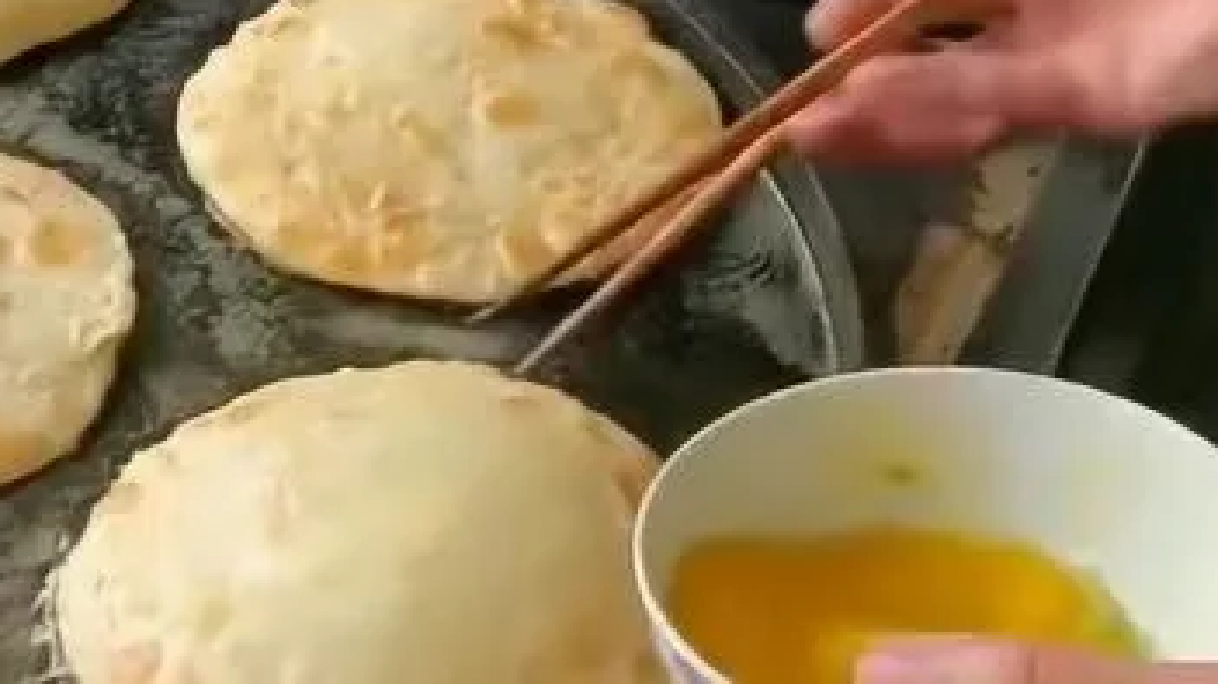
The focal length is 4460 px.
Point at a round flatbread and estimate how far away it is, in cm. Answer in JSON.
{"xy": [435, 126], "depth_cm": 115.9}
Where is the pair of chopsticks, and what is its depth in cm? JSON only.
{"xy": [723, 161], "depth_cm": 109.4}
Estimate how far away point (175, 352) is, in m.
1.11
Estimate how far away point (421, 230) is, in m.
1.13
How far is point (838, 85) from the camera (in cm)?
107.5
